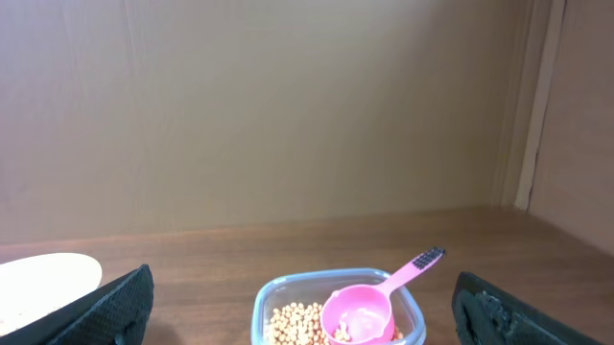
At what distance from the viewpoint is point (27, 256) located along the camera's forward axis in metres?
0.56

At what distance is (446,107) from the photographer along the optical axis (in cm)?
62.1

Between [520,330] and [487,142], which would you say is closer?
[520,330]

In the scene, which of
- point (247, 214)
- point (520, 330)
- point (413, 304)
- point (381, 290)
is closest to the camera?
point (520, 330)

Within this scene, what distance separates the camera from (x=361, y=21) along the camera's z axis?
55.9 cm

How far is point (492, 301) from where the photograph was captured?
76 millimetres

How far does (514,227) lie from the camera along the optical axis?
595 mm

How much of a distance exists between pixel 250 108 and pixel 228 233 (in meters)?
0.25

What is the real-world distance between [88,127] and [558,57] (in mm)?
891

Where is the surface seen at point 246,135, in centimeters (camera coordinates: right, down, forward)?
(-11.0, -7.0, 59.6)

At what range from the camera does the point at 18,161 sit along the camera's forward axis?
1.863ft

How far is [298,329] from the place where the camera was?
32.6 cm

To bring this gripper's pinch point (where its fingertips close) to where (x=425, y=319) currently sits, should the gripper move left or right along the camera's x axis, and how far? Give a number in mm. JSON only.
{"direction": "right", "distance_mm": 150}

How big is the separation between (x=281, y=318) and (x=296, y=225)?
0.31 metres

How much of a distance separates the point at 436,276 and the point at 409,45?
0.41 meters

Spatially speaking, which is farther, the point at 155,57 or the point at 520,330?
the point at 155,57

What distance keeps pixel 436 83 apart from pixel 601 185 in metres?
0.32

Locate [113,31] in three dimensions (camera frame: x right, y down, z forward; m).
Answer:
(-0.322, -0.239, 0.522)

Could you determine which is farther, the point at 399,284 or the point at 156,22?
the point at 156,22

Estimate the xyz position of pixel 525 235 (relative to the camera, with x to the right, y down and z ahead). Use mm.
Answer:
(407, 116, 566)

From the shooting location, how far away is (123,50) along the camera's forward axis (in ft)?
1.75

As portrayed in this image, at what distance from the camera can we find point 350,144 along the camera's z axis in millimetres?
622

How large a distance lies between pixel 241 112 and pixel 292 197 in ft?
0.65

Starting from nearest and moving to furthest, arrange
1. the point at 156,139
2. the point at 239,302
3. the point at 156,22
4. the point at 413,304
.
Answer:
the point at 413,304 → the point at 239,302 → the point at 156,22 → the point at 156,139

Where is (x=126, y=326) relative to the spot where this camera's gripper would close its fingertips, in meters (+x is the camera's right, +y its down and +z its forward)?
(-0.047, 0.006, -0.014)

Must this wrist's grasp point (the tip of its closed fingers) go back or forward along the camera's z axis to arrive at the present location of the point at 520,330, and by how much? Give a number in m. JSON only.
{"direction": "back", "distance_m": 0.028}

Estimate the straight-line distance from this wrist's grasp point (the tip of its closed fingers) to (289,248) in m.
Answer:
0.47
